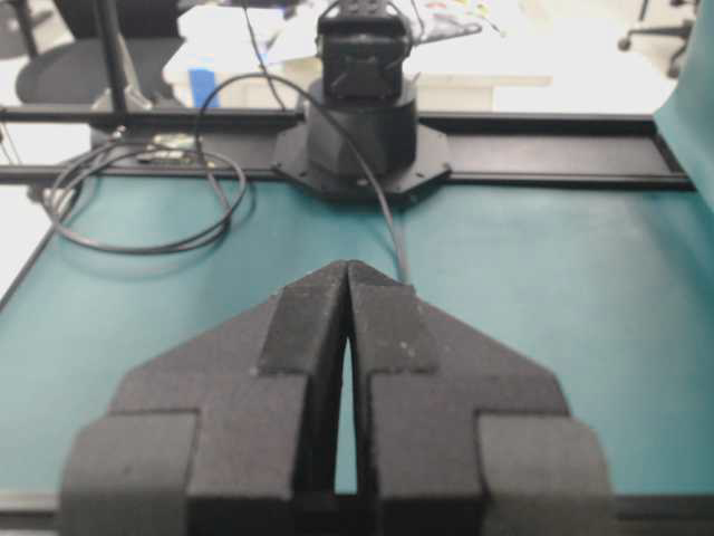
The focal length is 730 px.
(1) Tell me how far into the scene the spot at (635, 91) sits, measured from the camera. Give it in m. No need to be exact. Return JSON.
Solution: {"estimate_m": 2.72}
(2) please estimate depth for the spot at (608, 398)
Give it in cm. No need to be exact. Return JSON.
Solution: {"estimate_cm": 44}
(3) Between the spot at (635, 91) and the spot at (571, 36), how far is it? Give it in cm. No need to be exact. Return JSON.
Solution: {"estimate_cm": 67}
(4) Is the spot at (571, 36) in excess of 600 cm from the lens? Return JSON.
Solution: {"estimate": false}
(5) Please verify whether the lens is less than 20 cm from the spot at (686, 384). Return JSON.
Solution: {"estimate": false}
